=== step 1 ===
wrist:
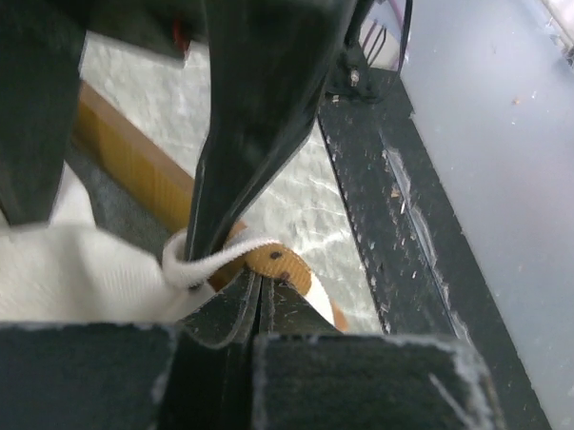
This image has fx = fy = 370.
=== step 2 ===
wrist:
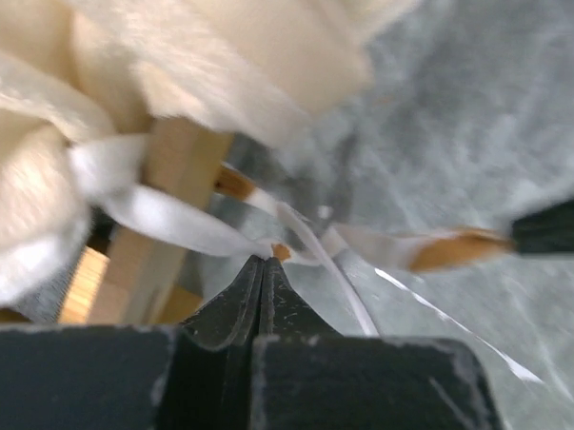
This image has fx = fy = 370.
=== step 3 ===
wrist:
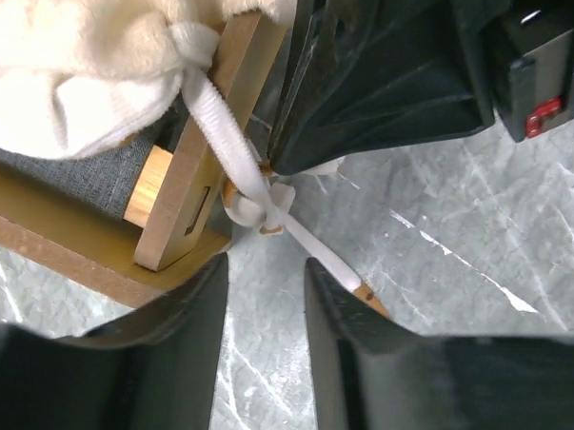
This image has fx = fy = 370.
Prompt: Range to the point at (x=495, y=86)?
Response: 9.7 cm

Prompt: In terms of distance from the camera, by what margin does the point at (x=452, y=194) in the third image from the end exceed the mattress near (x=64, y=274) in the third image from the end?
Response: 24.5 cm

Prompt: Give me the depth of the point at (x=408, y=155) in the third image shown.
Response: 21.9 cm

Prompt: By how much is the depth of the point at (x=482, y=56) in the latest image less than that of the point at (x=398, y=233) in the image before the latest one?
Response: 10.6 cm

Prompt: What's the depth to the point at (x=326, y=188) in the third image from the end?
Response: 33.5 cm

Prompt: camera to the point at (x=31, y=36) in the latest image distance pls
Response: 8.2 cm

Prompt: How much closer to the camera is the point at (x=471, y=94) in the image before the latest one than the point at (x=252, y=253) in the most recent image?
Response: 4.7 cm

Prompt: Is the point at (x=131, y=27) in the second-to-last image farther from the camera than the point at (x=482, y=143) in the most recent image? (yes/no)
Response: no

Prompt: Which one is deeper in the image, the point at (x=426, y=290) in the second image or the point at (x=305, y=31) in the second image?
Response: the point at (x=426, y=290) in the second image

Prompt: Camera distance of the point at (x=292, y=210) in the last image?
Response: 22.4 cm

